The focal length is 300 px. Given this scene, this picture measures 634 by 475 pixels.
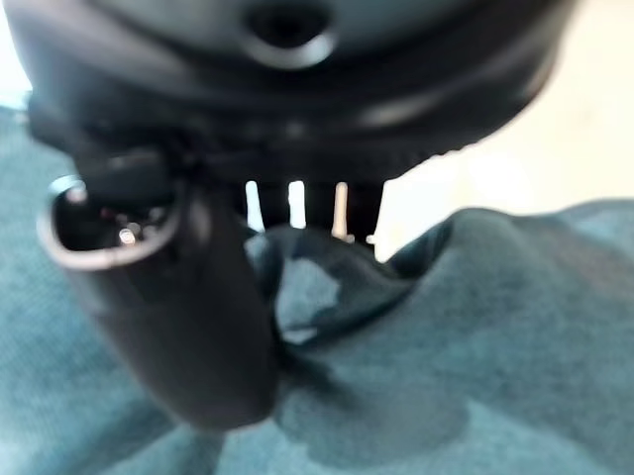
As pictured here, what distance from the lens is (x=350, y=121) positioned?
0.183 ft

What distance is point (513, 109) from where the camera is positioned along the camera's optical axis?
0.192 ft

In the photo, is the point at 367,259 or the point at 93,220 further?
the point at 367,259

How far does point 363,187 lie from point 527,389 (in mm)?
75

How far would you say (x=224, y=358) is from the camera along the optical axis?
0.234ft

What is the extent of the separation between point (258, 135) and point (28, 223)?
87 millimetres

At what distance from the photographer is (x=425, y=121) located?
0.058 m

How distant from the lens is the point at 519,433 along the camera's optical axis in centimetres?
8.3

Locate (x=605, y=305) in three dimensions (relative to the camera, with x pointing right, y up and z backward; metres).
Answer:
(0.086, -0.017, -0.088)

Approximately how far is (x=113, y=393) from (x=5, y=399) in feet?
0.101

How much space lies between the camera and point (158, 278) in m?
0.056

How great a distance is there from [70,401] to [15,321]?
2.9cm

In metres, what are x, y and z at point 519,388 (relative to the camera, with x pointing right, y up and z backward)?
(0.058, -0.040, -0.086)

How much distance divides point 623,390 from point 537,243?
0.151 feet

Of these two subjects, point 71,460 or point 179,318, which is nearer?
point 179,318

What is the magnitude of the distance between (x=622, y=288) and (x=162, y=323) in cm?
12.7

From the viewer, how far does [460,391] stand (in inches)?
3.43

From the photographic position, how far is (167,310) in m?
0.060

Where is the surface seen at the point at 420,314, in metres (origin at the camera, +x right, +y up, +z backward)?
(0.030, -0.019, -0.085)

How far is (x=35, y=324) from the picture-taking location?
0.088 m

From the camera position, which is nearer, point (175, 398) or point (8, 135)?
point (175, 398)
